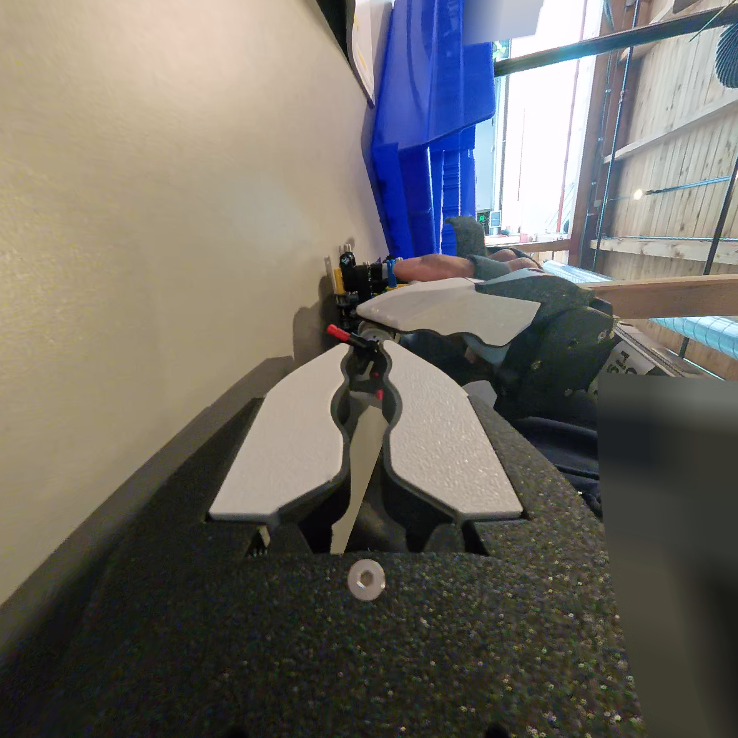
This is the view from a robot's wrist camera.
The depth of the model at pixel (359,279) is 7.0 in.
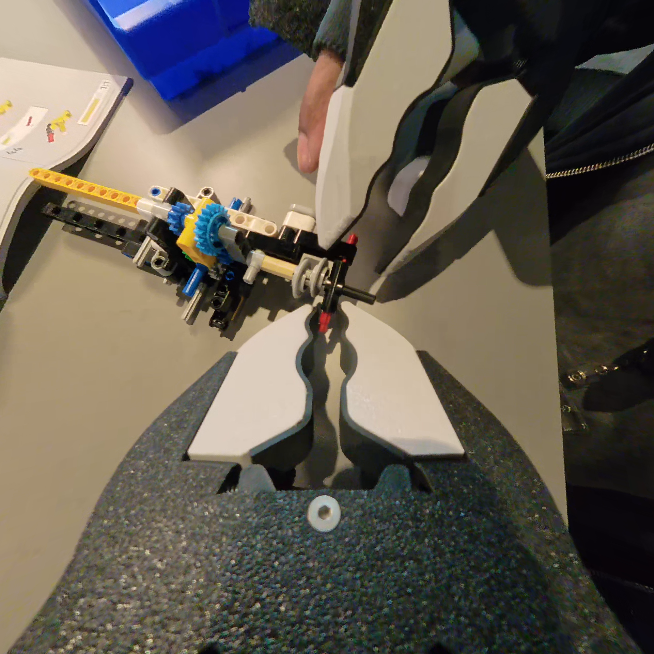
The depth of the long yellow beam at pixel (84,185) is 6.3 in.
